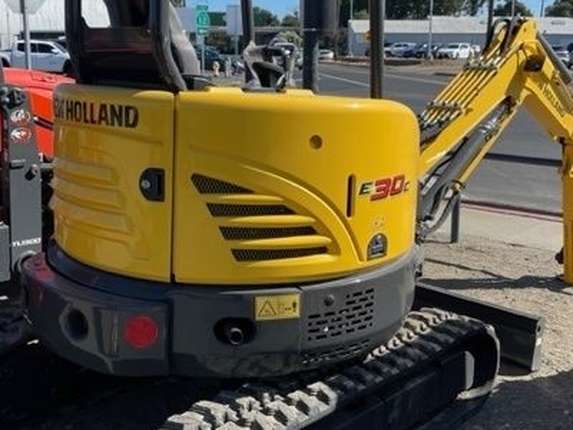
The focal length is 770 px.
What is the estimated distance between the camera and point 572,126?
19.5 feet

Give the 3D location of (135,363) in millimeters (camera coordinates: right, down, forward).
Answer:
(-574, 562, 2944)

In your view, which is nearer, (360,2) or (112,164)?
(112,164)

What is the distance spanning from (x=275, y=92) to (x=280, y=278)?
756 millimetres

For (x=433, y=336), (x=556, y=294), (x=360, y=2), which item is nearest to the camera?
(x=433, y=336)

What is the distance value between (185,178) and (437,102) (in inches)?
111

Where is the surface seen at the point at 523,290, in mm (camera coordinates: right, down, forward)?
(1959, 620, 6372)

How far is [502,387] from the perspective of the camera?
4576 millimetres

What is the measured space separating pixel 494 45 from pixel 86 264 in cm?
359

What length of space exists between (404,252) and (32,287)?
161 cm

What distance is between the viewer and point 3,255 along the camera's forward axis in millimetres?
5179

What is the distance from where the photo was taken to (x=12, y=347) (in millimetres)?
3708

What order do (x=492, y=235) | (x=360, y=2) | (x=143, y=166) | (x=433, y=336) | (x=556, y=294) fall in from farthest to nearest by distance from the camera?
(x=360, y=2)
(x=492, y=235)
(x=556, y=294)
(x=433, y=336)
(x=143, y=166)

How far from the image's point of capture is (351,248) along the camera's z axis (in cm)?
305

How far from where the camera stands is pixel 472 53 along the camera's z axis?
556cm

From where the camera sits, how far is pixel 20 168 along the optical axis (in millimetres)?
5241

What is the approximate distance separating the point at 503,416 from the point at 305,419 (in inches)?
66.6

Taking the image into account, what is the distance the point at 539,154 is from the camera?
14033 mm

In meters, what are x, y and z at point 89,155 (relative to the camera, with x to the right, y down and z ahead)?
(-0.78, -0.24, 3.03)

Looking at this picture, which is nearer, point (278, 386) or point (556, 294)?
point (278, 386)

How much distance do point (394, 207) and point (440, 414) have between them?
1405 mm

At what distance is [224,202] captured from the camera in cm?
282
